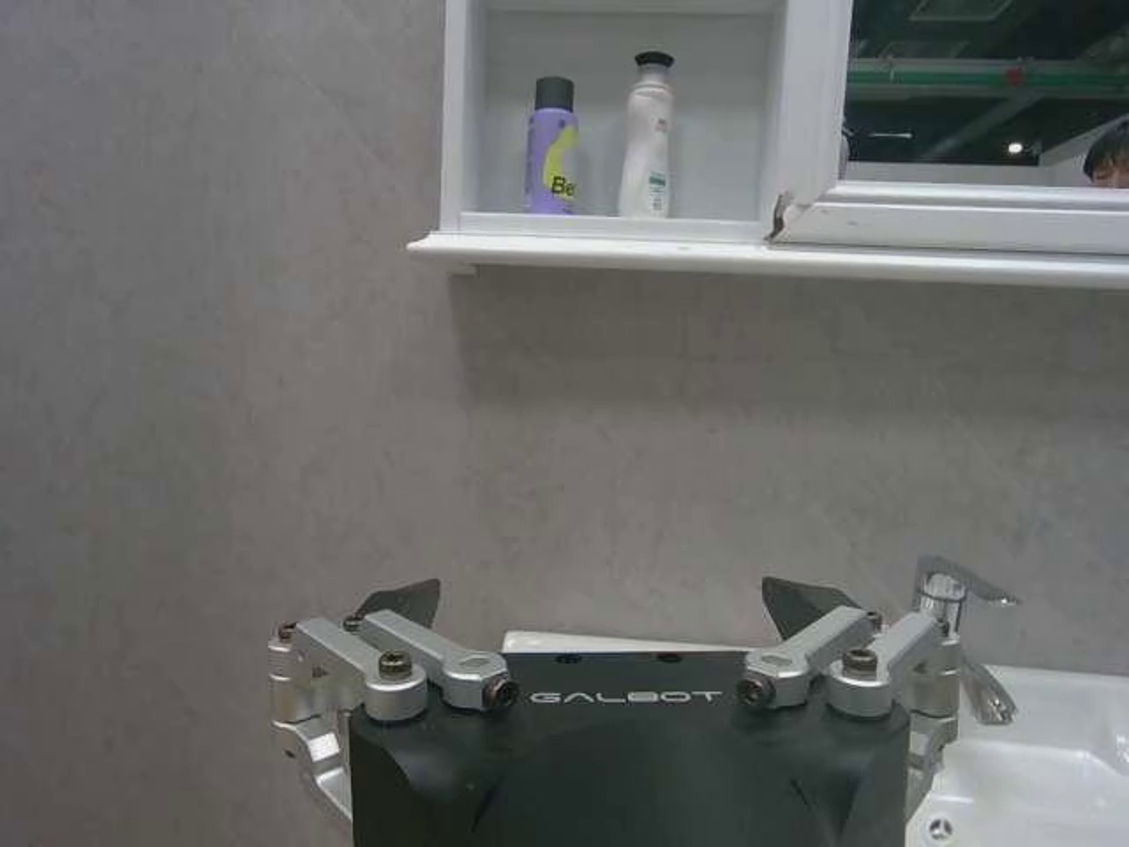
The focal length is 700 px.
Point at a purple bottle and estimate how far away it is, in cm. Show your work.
Pixel: (554, 127)
Opposite edges: (529, 145), (576, 146)
Apparent size = √((576 − 529)² + (146 − 145)²) = 47 px
Real size ≈ 4.3 cm
Depth = focal length × real size / apparent size = 700 × 4.3 / 47 = 64.0 cm
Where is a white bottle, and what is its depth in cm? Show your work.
Pixel: (644, 189)
Opposite edges: (644, 216), (649, 52)
Apparent size = √((649 − 644)² + (216 − 52)²) = 164 px
Real size ≈ 14.1 cm
Depth = focal length × real size / apparent size = 700 × 14.1 / 164 = 60.2 cm
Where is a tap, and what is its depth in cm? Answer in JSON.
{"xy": [946, 583], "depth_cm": 59.6}
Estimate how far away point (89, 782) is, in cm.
81.5
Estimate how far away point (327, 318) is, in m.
0.71
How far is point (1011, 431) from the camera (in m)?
0.67
